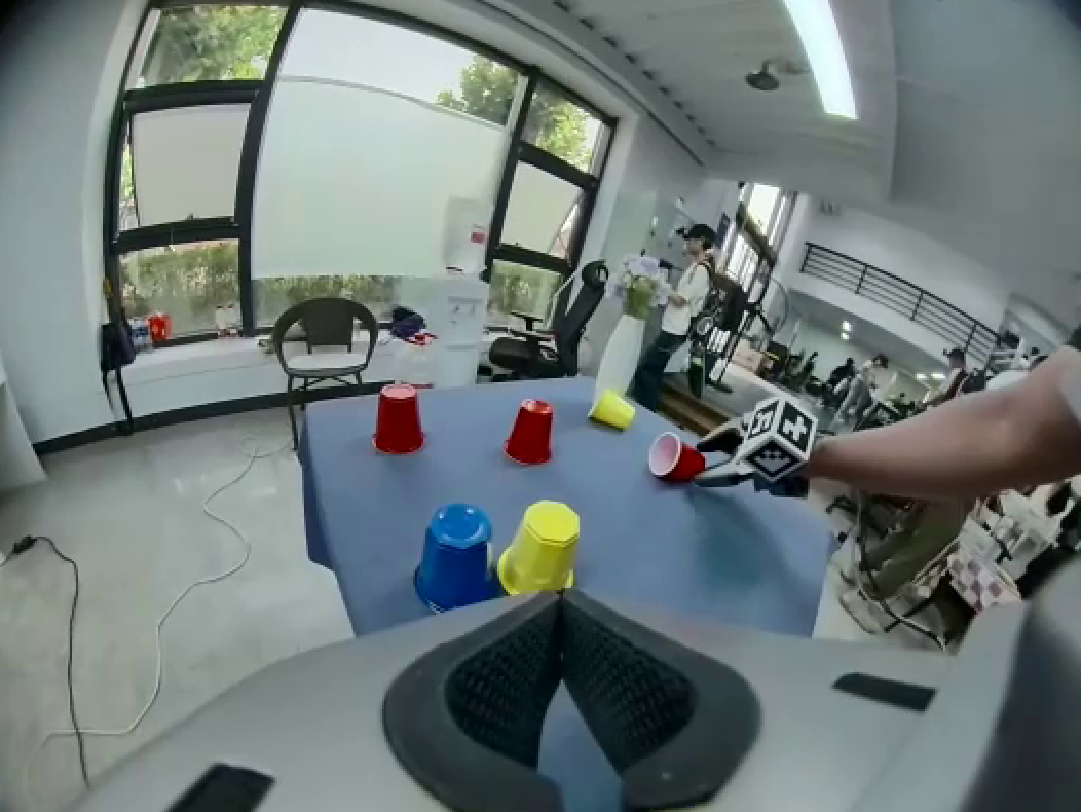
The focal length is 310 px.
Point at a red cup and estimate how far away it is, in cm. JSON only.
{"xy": [529, 440], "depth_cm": 44.4}
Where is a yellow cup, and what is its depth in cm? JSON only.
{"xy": [537, 562], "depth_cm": 25.2}
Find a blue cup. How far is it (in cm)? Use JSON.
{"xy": [455, 566], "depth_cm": 21.8}
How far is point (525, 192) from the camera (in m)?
2.166
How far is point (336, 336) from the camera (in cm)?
148.1
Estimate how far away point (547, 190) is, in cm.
227.2
